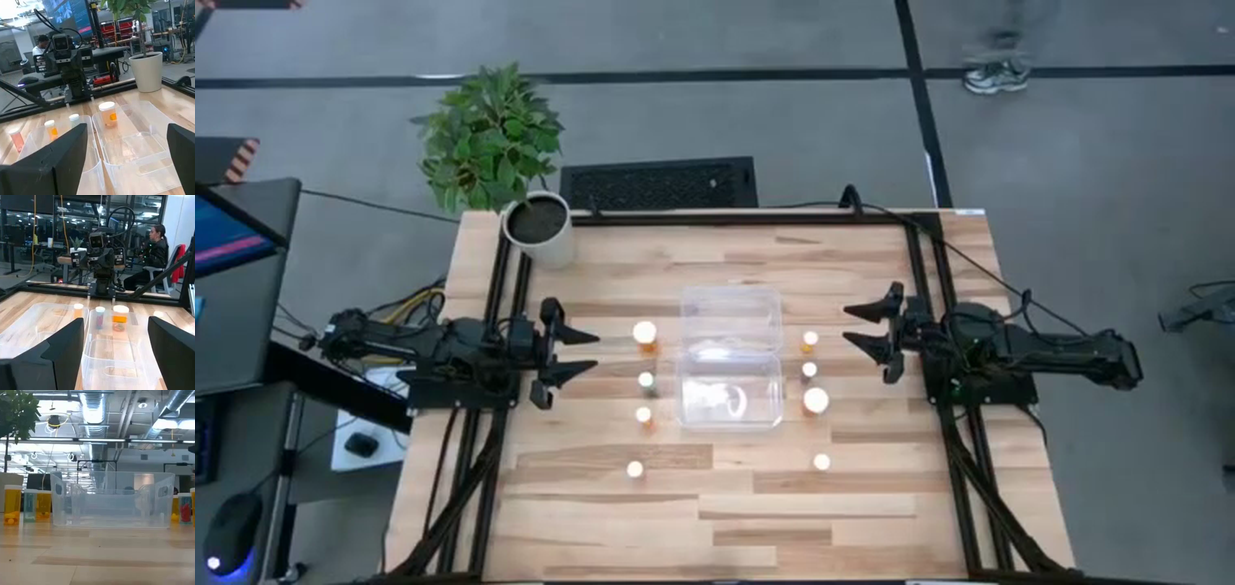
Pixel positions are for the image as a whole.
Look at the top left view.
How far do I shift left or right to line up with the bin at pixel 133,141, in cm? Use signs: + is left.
-4.8

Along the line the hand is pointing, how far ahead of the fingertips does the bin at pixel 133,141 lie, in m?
0.235

